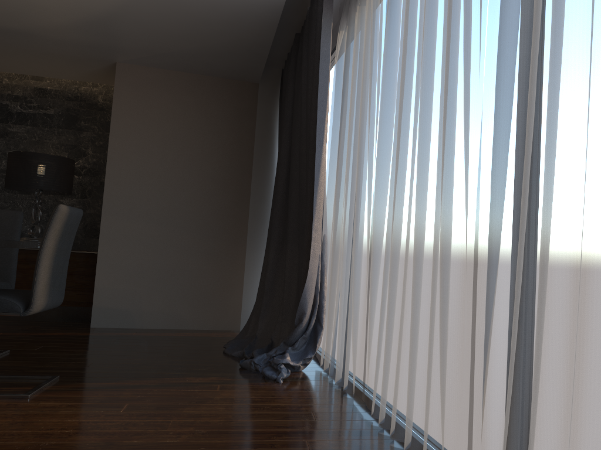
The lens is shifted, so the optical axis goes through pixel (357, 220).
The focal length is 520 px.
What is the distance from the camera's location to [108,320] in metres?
4.76

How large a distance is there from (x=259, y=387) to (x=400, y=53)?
2.01 metres

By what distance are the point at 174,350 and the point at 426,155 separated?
2.76 meters

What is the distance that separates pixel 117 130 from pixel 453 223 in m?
4.07

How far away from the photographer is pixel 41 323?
4.76 metres

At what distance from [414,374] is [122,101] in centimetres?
414

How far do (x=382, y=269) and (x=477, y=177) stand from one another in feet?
3.15

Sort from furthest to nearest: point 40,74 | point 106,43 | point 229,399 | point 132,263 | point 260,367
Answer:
1. point 40,74
2. point 132,263
3. point 106,43
4. point 260,367
5. point 229,399

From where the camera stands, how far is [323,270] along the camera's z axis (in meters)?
3.61

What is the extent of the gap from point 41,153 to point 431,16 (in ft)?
14.6

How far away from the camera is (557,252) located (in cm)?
132

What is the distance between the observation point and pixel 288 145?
14.3 feet

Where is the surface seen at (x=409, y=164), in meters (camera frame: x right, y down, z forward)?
(0.24, -0.25, 2.37)

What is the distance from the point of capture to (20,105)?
560 cm

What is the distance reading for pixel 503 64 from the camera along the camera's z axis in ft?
5.12

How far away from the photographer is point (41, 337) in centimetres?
409

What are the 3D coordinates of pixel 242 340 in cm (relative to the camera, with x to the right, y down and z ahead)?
(-93, 97, 415)

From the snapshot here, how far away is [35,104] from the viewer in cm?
563

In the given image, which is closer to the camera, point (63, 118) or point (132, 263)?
point (132, 263)

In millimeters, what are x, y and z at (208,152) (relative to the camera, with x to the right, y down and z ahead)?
(-1473, -671, 5097)

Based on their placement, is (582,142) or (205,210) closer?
(582,142)

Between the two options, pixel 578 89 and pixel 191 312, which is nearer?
pixel 578 89

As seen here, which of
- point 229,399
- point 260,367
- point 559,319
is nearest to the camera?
point 559,319
